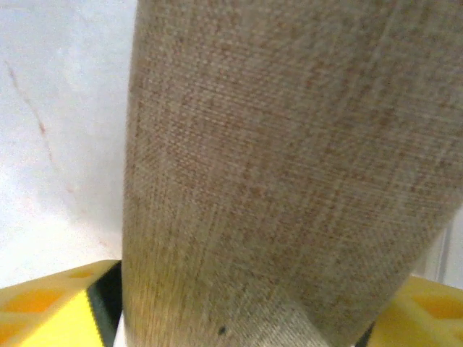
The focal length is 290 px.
### I'd like the distance from the camera to the pouch located at (289, 144). [millimeters]
Roughly 51 mm.

### How far left/right must the TCP travel to sit in line with the pouch located at (289, 144)? [millimeters]
Right by 10 mm.

### In the wrist image, what vertical offset does the pouch located at (289, 144) have from the end effector's pointing axis? [millimeters]
Up by 54 mm.

